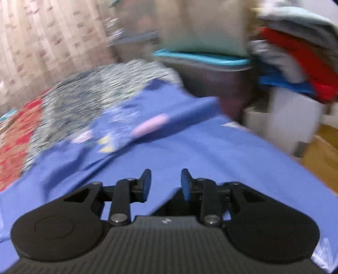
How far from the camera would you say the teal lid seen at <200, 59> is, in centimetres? Approximately 33.6 cm.
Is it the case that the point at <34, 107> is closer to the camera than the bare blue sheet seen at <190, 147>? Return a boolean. false
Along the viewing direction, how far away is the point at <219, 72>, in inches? The point at <219, 72> sits about 12.3 in away.
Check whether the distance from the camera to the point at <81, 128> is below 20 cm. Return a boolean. false
